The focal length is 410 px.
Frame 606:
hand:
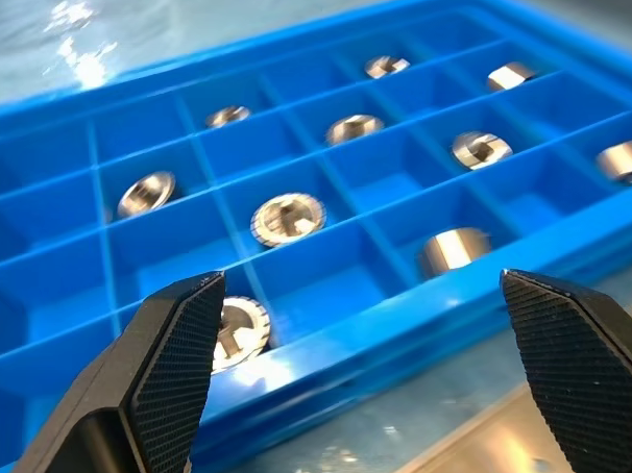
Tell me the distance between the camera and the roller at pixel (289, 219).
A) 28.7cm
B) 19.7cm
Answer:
B
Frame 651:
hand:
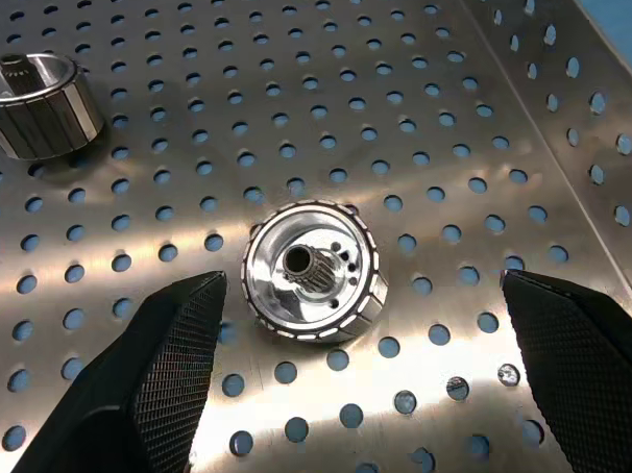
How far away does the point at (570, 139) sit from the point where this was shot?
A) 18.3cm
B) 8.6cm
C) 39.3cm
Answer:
A
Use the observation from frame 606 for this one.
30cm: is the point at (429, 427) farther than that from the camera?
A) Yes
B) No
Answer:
B
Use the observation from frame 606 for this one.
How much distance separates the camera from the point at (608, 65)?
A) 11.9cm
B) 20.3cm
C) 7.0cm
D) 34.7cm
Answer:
B
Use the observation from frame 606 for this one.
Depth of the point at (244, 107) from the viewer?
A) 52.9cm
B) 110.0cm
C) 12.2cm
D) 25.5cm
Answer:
D
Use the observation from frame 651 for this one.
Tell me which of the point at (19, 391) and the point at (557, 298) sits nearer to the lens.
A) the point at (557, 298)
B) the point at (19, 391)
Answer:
A
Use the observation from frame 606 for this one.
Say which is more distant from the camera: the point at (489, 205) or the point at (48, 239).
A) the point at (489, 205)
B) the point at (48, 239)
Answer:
B
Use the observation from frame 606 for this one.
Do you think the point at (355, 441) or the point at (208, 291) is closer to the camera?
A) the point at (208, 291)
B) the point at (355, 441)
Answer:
A
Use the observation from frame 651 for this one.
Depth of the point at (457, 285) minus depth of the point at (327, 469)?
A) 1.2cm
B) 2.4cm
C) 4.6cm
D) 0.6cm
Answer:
B
